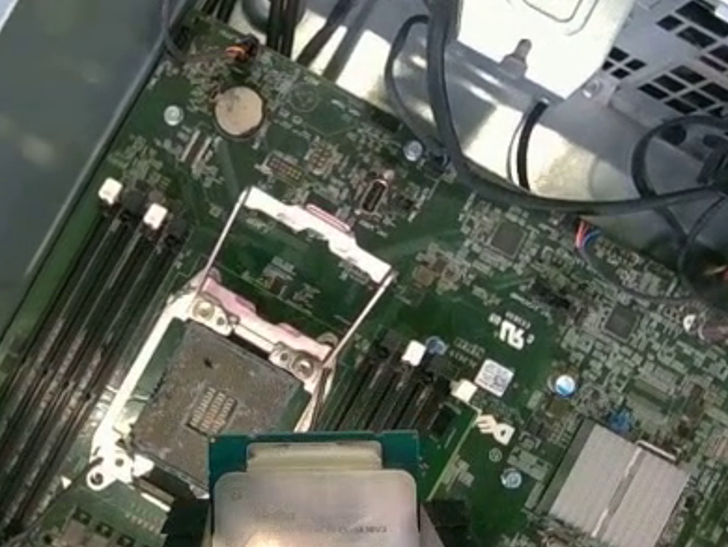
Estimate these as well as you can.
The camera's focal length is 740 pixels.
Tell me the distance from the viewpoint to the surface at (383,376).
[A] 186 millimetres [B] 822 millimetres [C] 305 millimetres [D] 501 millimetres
C
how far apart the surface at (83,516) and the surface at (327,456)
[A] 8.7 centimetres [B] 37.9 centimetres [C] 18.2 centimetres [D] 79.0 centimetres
C
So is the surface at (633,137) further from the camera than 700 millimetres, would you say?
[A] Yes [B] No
B
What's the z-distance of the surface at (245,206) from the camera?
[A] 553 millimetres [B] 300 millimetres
B
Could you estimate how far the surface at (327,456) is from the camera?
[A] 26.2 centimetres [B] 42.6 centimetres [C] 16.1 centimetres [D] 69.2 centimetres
C
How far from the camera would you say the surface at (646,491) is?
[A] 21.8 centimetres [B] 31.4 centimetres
B
